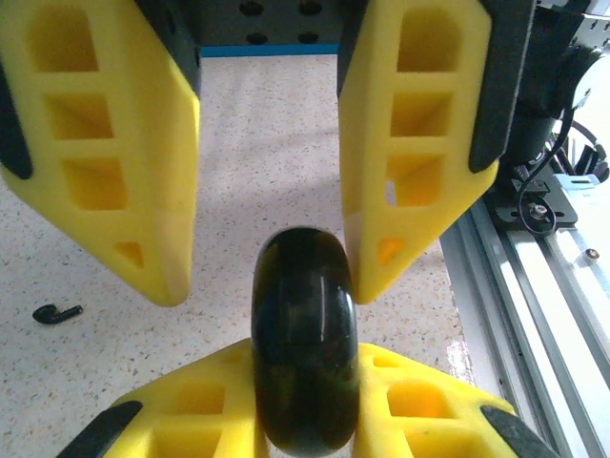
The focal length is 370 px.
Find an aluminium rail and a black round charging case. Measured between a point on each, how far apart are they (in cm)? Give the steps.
Aluminium rail: pixel (543, 277), depth ≈ 28.9 cm
Black round charging case: pixel (305, 353), depth ≈ 6.1 cm
Offset across the image ≈ 18.9 cm
Depth offset = 28.9 - 6.1 = 22.8 cm
Distance = √(offset across the image² + depth offset²) = √(18.9² + 22.8²) = 29.6 cm
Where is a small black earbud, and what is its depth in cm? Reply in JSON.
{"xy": [55, 312], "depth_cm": 28.3}
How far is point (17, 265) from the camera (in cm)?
31.6
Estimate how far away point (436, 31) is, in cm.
6.2
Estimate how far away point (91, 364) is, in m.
0.26
